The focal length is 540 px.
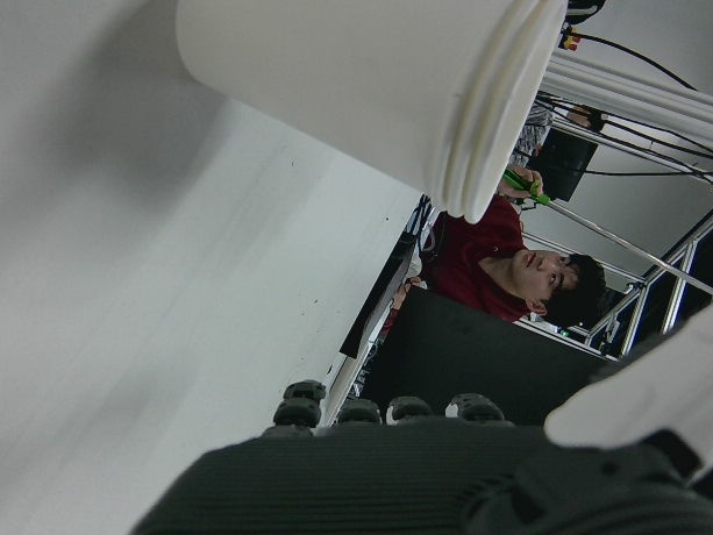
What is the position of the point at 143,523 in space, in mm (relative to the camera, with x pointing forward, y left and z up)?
(85, 33, -40)

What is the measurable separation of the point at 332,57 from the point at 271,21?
25 millimetres

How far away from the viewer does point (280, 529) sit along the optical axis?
0.266 ft

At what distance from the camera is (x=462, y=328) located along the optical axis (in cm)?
79.2

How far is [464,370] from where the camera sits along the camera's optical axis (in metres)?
0.770

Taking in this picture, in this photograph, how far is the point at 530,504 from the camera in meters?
0.077

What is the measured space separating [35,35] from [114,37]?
2.7 centimetres

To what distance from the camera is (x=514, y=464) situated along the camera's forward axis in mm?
89

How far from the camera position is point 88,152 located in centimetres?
17.7

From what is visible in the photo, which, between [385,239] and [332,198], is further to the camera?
[385,239]

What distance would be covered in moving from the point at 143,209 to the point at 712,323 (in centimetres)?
19.2

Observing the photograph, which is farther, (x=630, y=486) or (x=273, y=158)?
(x=273, y=158)

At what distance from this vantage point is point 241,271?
31.1 centimetres

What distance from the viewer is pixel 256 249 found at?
1.047ft

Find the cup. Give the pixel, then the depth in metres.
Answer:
(373,84), 0.158 metres

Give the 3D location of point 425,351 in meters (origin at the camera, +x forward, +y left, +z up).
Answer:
(0.792, -0.101, -0.124)

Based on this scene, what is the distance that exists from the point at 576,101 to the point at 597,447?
0.781 meters

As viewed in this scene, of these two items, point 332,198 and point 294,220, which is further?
point 332,198
